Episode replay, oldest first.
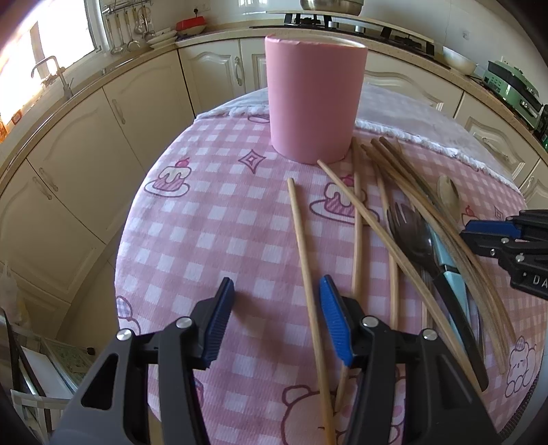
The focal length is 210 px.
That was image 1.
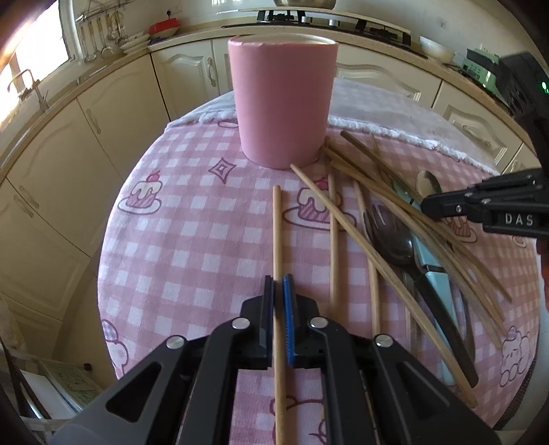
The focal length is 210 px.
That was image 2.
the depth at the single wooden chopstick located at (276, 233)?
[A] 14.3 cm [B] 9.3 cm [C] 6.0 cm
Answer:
A
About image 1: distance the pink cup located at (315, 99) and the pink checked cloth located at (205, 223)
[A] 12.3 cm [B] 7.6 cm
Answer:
A
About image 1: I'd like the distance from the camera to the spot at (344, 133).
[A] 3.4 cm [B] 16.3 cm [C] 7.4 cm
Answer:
B
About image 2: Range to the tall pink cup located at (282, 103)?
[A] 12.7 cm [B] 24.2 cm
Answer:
A
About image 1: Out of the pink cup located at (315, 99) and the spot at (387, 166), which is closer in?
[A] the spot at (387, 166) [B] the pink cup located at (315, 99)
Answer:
B
